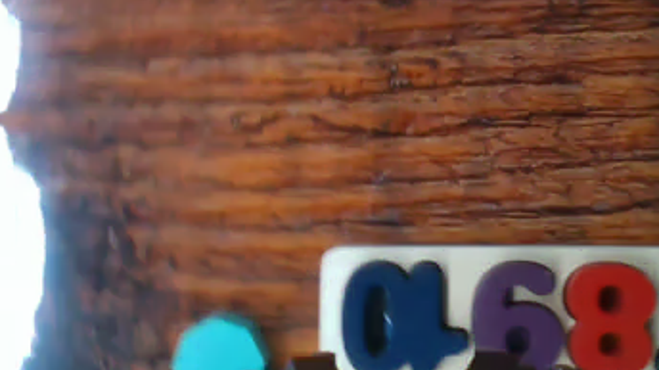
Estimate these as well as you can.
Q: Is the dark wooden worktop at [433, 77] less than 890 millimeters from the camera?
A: Yes
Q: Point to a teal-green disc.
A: [215, 353]
